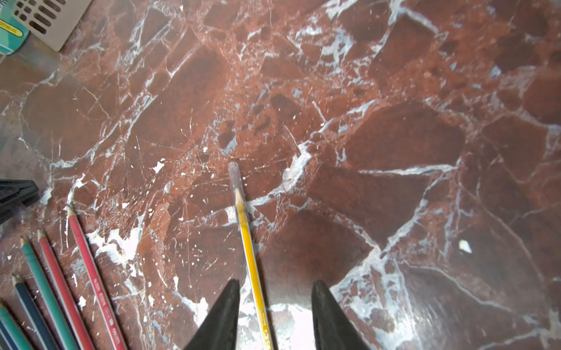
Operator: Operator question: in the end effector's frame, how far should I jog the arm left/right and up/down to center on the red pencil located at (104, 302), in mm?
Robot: The in-plane displacement from the gripper axis to the red pencil located at (104, 302) amounts to 156 mm to the left and 88 mm down.
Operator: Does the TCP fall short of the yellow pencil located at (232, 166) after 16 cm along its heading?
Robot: No.
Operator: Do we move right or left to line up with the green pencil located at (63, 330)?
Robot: Should be left.
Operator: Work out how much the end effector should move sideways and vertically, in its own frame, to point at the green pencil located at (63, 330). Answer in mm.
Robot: Go 201 mm to the left and 117 mm down.
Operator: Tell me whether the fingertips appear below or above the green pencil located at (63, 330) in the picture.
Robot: The fingertips appear above the green pencil located at (63, 330) in the picture.
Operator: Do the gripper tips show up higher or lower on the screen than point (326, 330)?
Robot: In the picture, the gripper tips appear higher than point (326, 330).
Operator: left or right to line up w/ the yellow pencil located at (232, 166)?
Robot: The yellow pencil located at (232, 166)? left.
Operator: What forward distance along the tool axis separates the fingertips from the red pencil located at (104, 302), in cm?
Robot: 4.9 cm along the approach axis.
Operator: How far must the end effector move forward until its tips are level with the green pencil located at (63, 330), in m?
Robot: Approx. 0.042 m.
